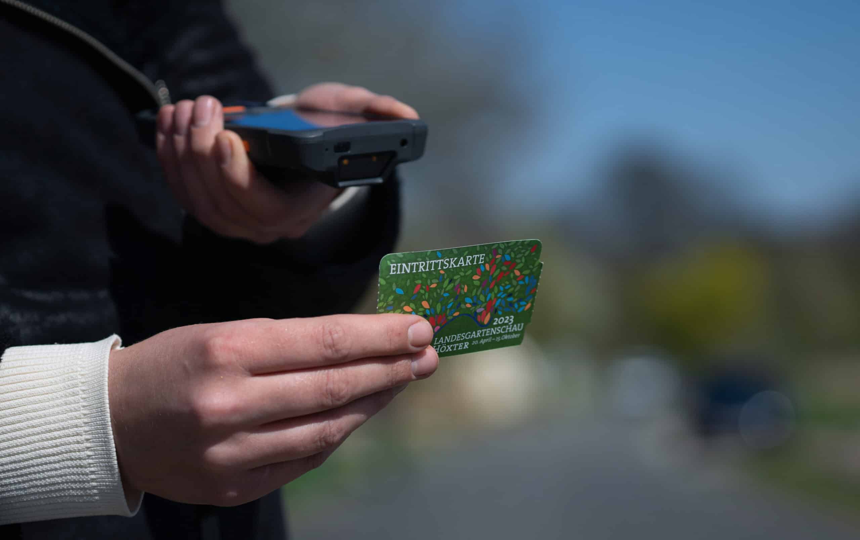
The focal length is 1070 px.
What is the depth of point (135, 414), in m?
0.485
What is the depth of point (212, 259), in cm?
71.3
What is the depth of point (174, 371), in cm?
47.9
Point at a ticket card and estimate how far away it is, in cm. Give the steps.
Pixel: (466, 291)
Edges: (380, 291), (536, 293)
Span in the image = √((536 - 380)² + (293 - 291)²) = 156 px
True span ≈ 8.1 cm
Depth = focal length × true span / span in the image = 1070 × 8.1 / 156 = 55.6 cm
